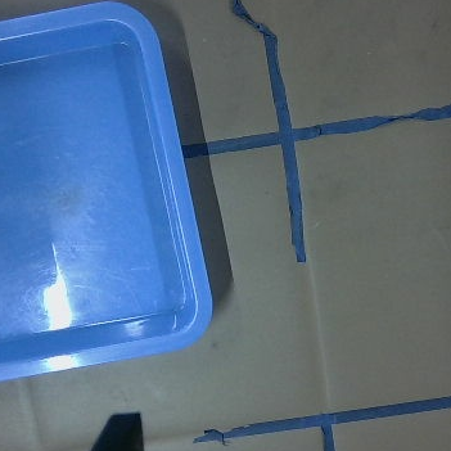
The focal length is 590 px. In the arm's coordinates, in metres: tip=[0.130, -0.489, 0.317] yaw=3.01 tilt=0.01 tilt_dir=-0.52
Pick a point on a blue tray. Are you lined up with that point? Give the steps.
Blue tray: pixel (34, 246)
Going straight down, the gripper lands at: (299, 245)
Offset right in the picture ≈ -0.213 m
Offset up in the picture ≈ 0.004 m
Picture right, in the arm's axes = (cos(yaw), sin(yaw)) = (cos(3.01), sin(3.01)) = (-0.991, 0.131)
Picture up, in the arm's axes = (-sin(yaw), cos(yaw)) = (-0.131, -0.991)
Move = offset right × picture right + offset up × picture up = -0.213 × (-0.991, 0.131) + 0.004 × (-0.131, -0.991) = (0.211, -0.032) m
Goal = tip + move = (0.130, -0.489) + (0.211, -0.032) = (0.341, -0.521) m
Distance to move = √(0.211² + (-0.032)²) = 0.213 m
Lined up (within 0.02 m)? 0.213 ≥ 0.02, so no
